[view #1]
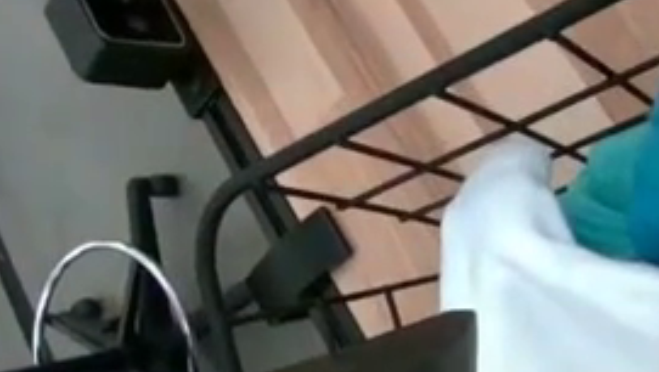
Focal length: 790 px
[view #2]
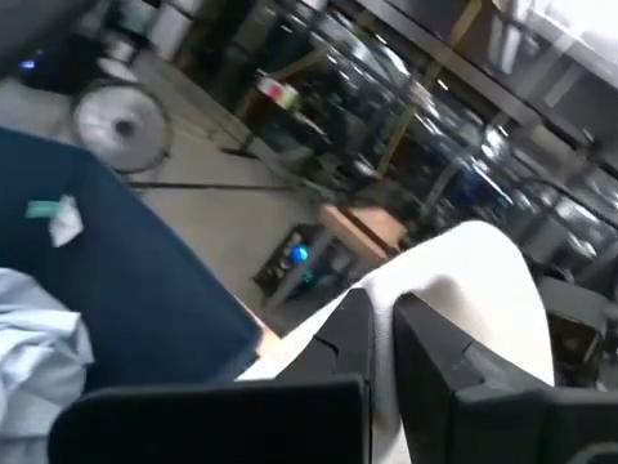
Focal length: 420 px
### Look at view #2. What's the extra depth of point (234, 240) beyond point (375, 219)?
0.57 m

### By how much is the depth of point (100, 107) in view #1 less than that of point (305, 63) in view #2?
2.88 m

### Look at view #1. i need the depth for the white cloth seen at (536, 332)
0.14 m

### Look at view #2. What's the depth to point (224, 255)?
2.79 m

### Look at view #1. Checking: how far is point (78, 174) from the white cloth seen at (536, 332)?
2.00 m

